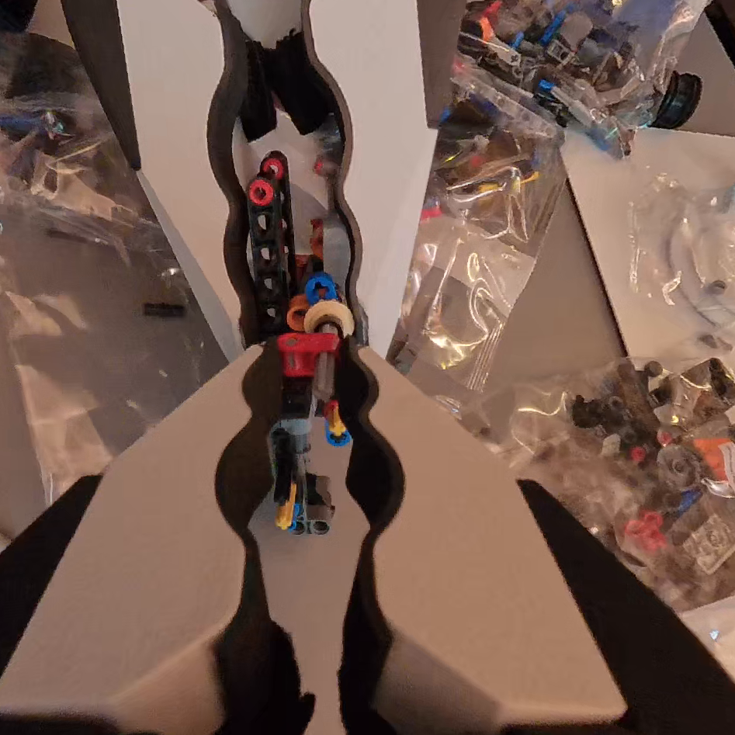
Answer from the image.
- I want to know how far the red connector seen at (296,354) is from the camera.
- 148 millimetres
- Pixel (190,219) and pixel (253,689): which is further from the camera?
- pixel (253,689)
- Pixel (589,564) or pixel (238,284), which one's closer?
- pixel (589,564)
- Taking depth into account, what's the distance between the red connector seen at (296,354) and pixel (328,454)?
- 111 millimetres
